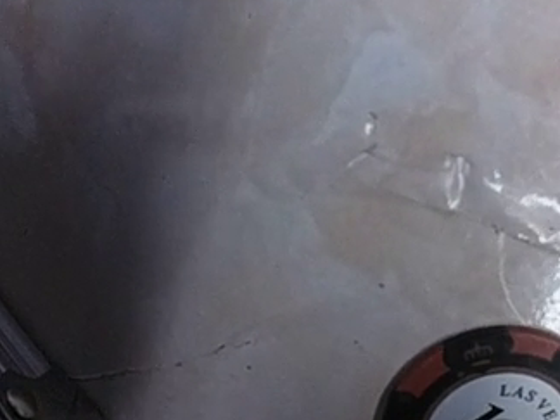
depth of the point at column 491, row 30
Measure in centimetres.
The depth is 9 cm.
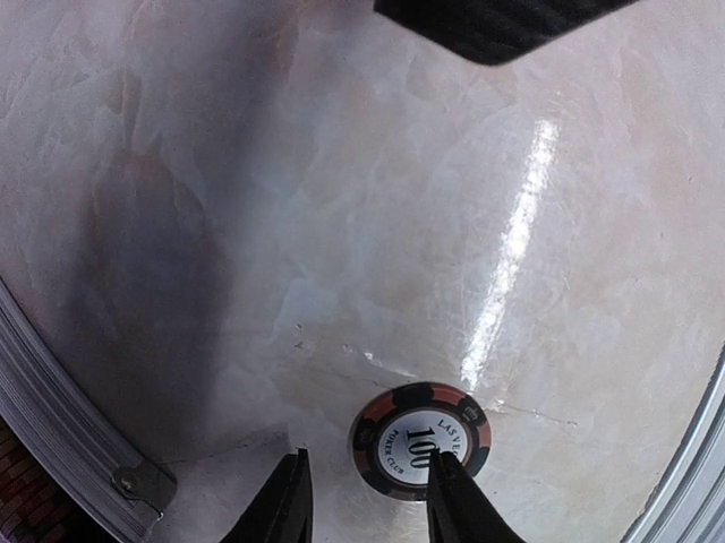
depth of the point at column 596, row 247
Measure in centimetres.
The depth is 10 cm.
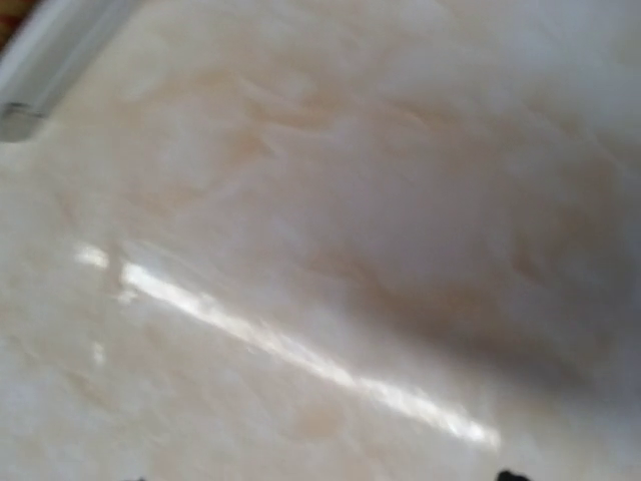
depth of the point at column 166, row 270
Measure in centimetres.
The depth is 18 cm.
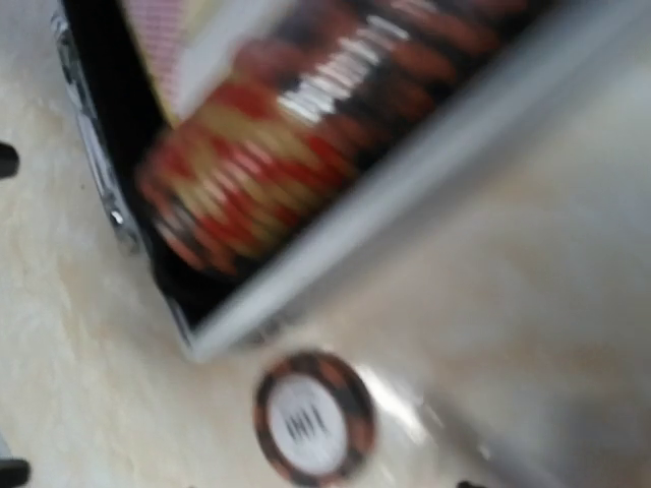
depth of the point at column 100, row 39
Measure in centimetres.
The depth is 16 cm.
